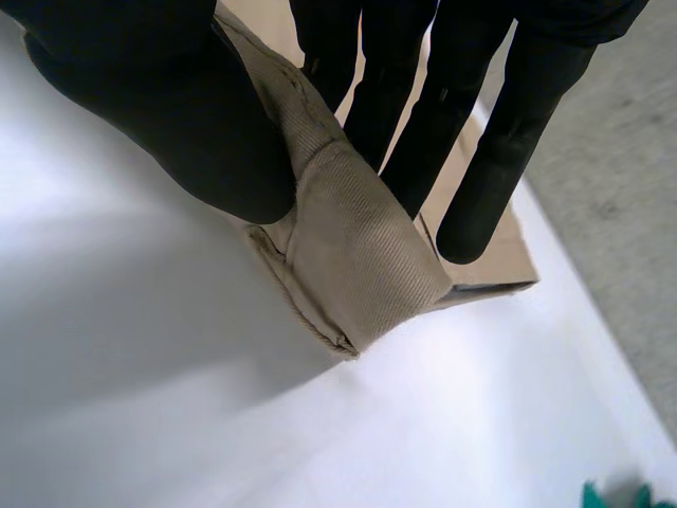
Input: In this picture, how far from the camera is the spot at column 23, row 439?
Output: 0.123 metres
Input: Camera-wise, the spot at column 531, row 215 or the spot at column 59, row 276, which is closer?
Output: The spot at column 59, row 276
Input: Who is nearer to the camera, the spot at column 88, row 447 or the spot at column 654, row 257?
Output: The spot at column 88, row 447
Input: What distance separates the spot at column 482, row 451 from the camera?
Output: 0.259 metres
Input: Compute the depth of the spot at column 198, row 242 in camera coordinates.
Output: 0.192 metres
